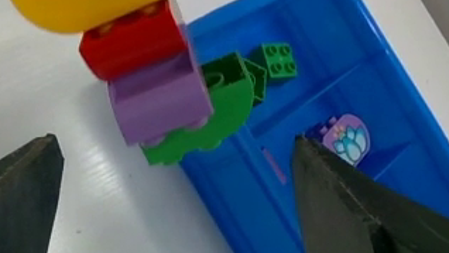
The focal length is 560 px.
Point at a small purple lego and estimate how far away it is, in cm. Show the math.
Pixel: (160, 98)
Endpoints: (116, 120), (204, 82)
Size in pixels = √((204 − 116)² + (120 − 82)²) = 96 px
Actual size ≈ 3.2 cm
Distance from the camera = focal length × actual size / size in pixels = 560 × 3.2 / 96 = 18.7 cm
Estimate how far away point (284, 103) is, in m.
0.492
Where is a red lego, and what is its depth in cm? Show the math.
Pixel: (144, 37)
Endpoints: (87, 62), (177, 24)
Size in pixels = √((177 − 87)² + (62 − 24)²) = 98 px
Actual size ≈ 3.2 cm
Distance from the camera = focal length × actual size / size in pixels = 560 × 3.2 / 98 = 18.3 cm
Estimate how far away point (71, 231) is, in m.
0.356
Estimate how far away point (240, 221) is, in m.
0.393
